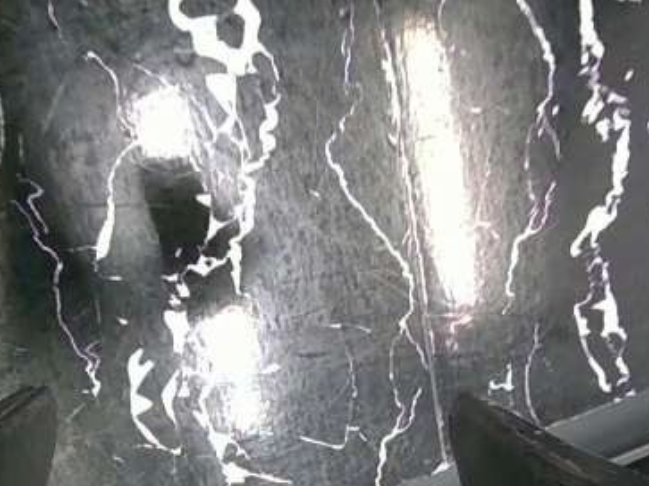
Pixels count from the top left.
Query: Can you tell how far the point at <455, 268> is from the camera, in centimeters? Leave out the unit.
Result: 25
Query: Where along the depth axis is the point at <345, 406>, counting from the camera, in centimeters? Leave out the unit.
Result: 25
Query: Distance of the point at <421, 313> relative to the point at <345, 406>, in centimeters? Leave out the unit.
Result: 4
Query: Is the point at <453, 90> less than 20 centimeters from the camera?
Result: No
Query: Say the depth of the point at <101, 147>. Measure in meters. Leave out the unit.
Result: 0.20
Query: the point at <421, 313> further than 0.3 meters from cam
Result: No
